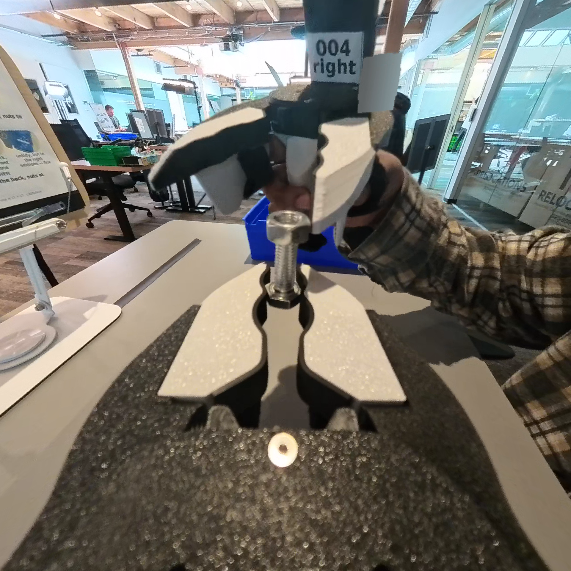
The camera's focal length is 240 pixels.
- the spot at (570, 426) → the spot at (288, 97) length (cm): 41.7
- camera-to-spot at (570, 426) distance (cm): 25.3
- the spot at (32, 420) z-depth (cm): 26.3
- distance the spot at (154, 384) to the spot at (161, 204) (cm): 404.4
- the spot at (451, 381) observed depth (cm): 30.8
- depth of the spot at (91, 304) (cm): 42.5
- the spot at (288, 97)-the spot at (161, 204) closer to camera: spot at (288, 97)
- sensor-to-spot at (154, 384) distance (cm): 6.5
